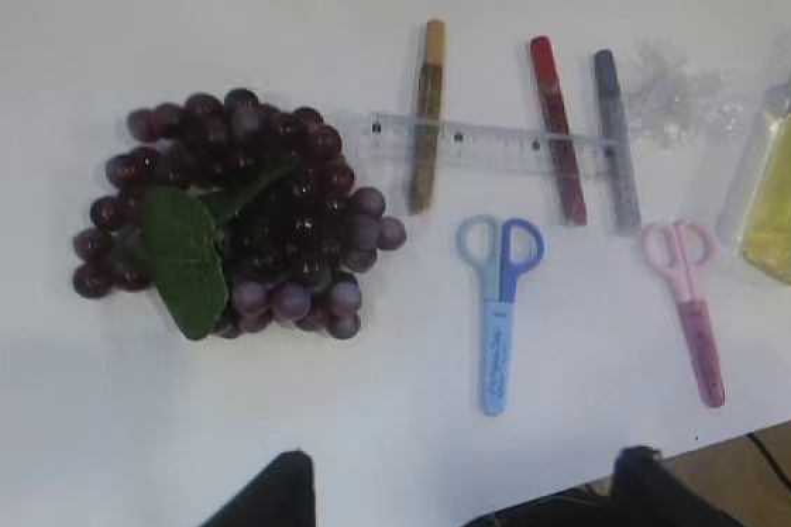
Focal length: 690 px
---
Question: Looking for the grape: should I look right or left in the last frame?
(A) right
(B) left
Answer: (B) left

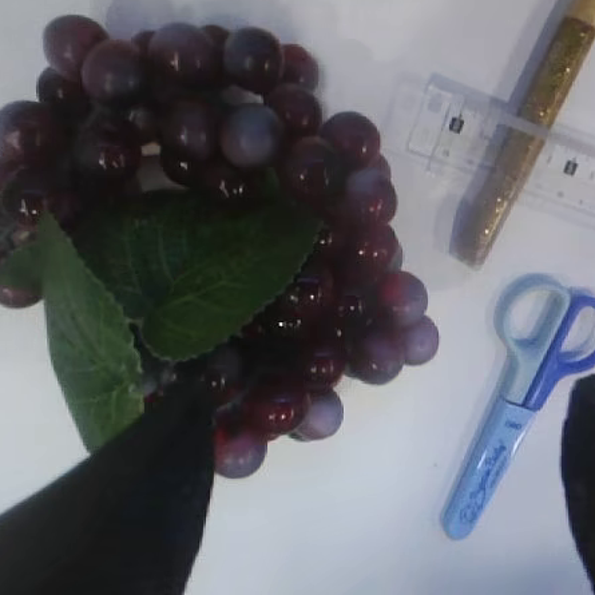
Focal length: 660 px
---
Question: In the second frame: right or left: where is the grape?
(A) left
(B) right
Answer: (A) left

